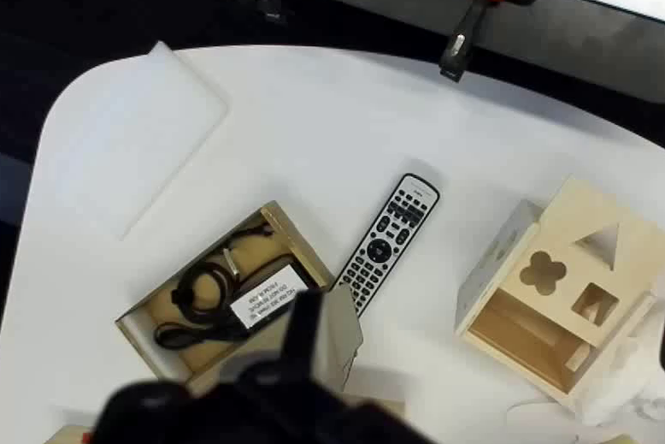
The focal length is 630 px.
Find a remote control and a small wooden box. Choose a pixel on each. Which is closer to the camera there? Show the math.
Remote control: at (387, 239), depth ≈ 75.1 cm
Small wooden box: at (554, 295), depth ≈ 63.0 cm
Comparison: 63.0 < 75.1
Closer to the camera: small wooden box
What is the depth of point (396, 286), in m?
0.79
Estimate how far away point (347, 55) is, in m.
0.73
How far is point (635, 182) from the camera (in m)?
0.72
